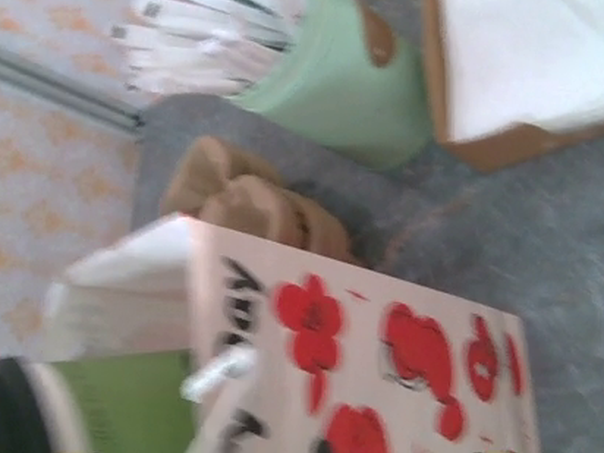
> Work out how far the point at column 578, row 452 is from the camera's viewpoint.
Approximately 33.1cm.
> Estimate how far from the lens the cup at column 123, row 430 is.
Approximately 18.1cm.
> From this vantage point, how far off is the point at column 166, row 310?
Approximately 28.8cm.
